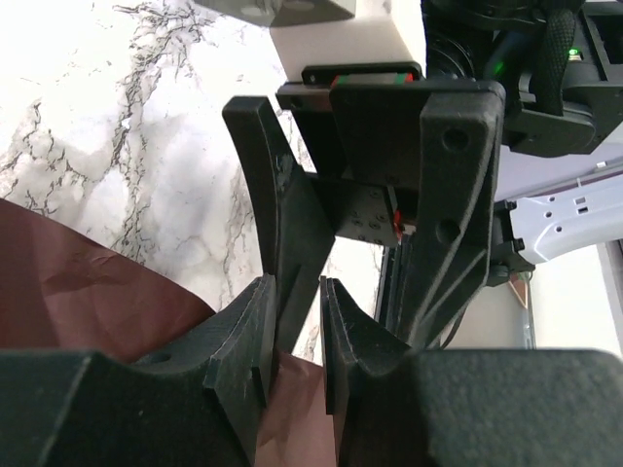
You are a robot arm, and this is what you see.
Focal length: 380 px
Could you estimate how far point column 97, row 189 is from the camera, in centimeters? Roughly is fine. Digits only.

24

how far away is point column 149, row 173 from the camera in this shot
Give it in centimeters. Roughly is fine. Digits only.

27

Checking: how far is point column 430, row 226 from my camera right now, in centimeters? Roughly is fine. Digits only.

14

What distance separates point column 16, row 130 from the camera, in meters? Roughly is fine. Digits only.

0.22

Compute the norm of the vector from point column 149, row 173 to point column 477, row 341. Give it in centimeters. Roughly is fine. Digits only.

57

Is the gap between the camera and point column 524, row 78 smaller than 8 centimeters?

No.

